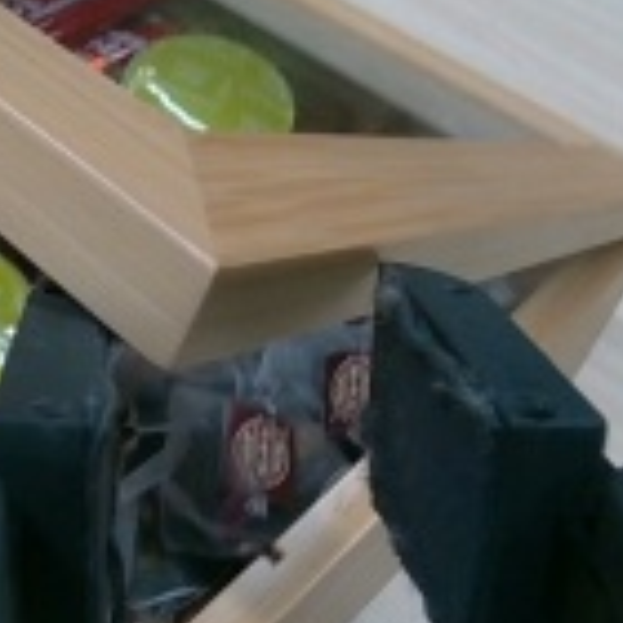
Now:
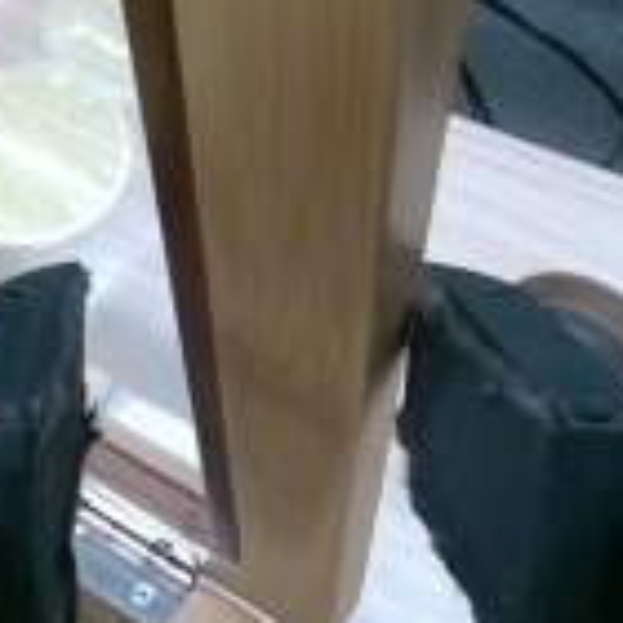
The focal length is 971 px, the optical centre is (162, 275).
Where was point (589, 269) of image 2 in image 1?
out of view
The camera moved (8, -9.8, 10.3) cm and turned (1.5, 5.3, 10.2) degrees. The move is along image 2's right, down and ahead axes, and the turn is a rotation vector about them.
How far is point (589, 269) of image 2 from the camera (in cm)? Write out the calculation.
In image 1: out of view, so can't triangulate
Depth ≈ 34.1 cm
